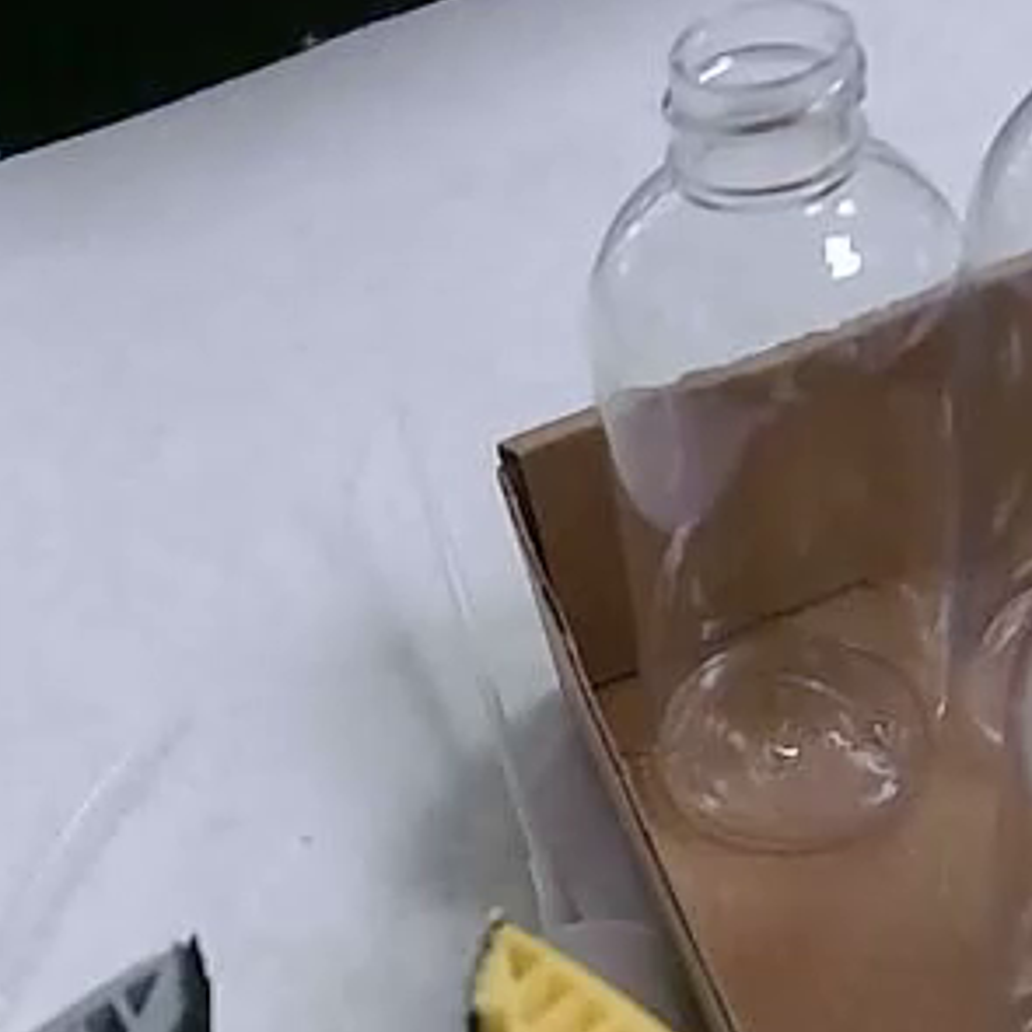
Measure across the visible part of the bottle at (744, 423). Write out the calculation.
True span ~ 4.1 cm
Endpoints: (602, 418), (941, 430)
Span in pixels = sqrt((941 - 602)**2 + (430 - 418)**2) = 339 px
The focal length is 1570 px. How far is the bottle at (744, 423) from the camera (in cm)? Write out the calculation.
Depth = focal length * true span / span in pixels = 1570 * 4.1 / 339 = 19.0 cm
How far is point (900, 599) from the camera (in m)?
0.22
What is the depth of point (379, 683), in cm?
27.1
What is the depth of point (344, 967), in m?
0.24
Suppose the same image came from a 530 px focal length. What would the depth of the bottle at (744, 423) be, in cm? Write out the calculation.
Depth = focal length * true span / span in pixels = 530 * 4.1 / 339 = 6.4 cm
